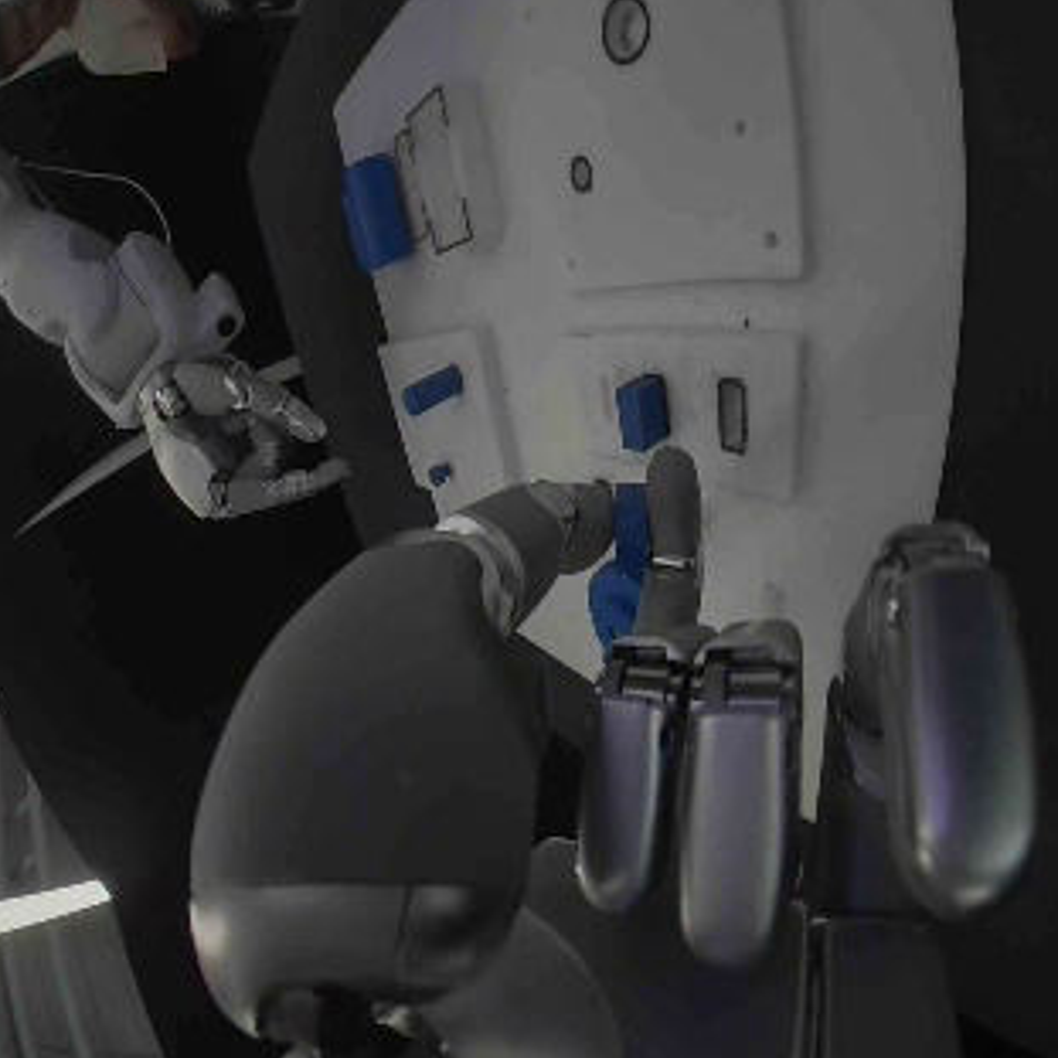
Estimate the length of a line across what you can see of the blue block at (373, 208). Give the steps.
Actual span ≈ 6.0 cm
Endpoints: (363, 161), (386, 264)
Span in the image = √((386 − 363)² + (264 − 161)²) = 106 px
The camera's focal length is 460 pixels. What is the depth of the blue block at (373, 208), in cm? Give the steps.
Depth = focal length × actual span ÷ span in the image = 460 × 6.0 ÷ 106 = 26.0 cm
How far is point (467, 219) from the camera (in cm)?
20.2
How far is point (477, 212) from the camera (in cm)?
20.4
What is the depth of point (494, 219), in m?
0.211
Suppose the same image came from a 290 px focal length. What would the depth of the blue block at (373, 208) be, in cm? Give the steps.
Depth = focal length × actual span ÷ span in the image = 290 × 6.0 ÷ 106 = 16.4 cm
